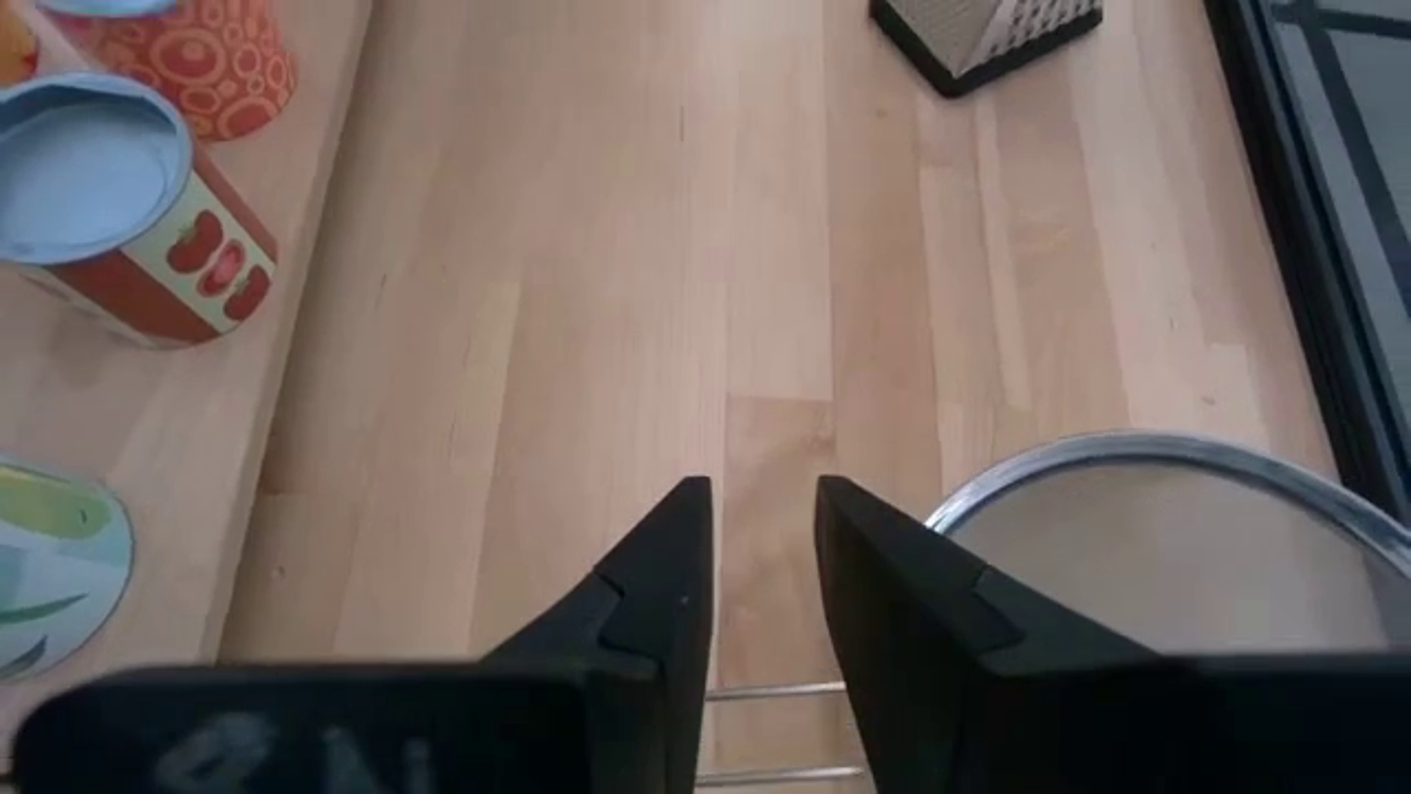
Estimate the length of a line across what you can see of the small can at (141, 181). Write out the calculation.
Physical span ≈ 6.1 cm
Opposite edges: (68, 298), (182, 117)
Apparent span = √((182 - 68)² + (298 - 117)²) = 214 px
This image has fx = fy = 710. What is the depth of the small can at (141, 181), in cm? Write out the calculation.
Depth = focal length × physical span / apparent span = 710 × 6.1 / 214 = 20.2 cm
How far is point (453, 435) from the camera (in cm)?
28.6
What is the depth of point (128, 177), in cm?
20.8
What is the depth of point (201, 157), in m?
0.213
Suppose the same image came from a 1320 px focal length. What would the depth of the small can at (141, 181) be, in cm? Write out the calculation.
Depth = focal length × physical span / apparent span = 1320 × 6.1 / 214 = 37.6 cm
